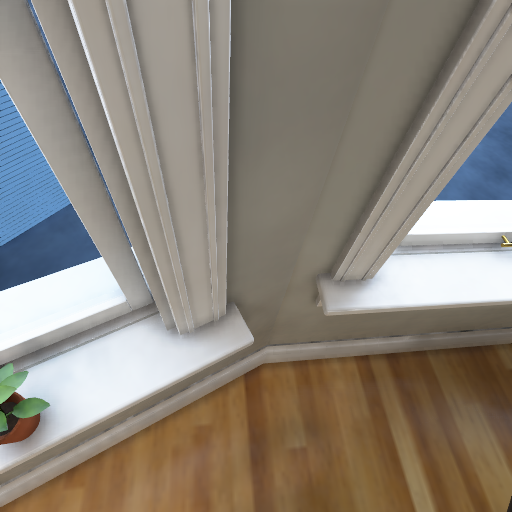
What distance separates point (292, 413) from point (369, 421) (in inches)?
12.12

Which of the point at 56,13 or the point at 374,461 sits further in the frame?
the point at 374,461

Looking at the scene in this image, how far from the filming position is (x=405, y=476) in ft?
3.650

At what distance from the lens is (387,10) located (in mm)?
310

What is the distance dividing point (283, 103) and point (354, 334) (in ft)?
3.303

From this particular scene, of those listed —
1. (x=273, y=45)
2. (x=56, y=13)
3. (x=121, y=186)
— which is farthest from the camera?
(x=121, y=186)

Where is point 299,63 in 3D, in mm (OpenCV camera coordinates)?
(44, -194, 308)

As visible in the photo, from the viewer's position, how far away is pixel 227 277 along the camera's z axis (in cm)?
58.2

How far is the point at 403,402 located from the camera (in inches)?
49.53

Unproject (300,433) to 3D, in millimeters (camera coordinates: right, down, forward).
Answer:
(170, 676, 1161)

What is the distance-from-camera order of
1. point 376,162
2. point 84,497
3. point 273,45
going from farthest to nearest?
point 84,497, point 376,162, point 273,45

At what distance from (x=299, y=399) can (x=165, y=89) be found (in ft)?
4.076

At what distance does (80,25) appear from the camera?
7.39 inches

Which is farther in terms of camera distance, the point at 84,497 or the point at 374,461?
the point at 374,461

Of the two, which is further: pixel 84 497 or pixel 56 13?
pixel 84 497

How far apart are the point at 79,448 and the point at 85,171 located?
96.2cm

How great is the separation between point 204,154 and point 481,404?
5.167 feet

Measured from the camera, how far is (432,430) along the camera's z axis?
3.962 ft

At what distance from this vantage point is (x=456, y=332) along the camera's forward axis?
1251 millimetres

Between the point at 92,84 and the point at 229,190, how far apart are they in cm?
19.5

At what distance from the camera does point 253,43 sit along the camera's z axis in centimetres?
27.0

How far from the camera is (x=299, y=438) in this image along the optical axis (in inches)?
45.34

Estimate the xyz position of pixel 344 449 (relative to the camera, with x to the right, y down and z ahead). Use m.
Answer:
(0.332, 0.726, 1.144)
